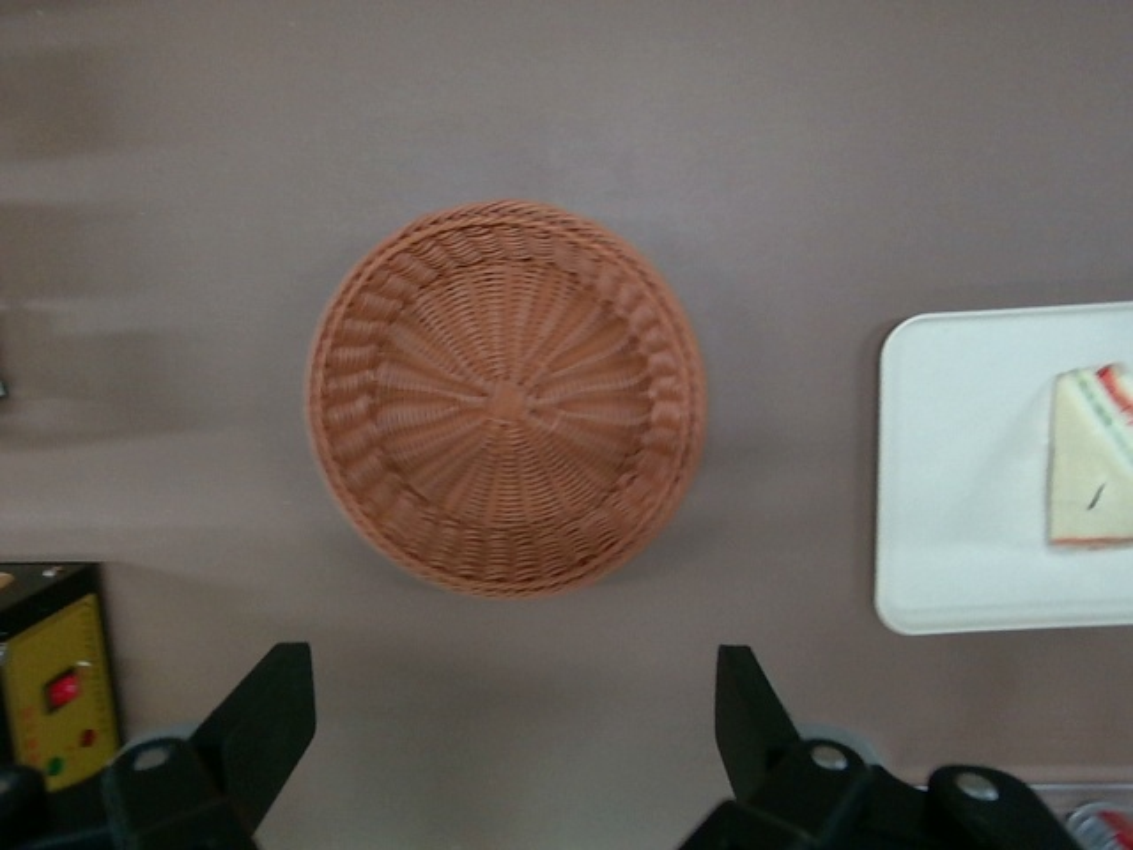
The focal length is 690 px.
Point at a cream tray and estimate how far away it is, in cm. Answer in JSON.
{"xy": [956, 479], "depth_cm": 55.7}
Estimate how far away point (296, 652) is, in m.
0.140
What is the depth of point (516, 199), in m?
0.528
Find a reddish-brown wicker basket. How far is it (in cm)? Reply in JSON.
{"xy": [505, 395], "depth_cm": 54.4}
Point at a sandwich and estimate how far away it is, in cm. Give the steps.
Location: (1087, 457)
Opposite edges: (1089, 367), (1089, 546)
Size in pixels = 546 - 367 = 179 px
True size: about 14.8 cm
Distance from the camera = focal length * true size / size in pixels = 690 * 14.8 / 179 = 57.1 cm
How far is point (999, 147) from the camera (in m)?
0.514
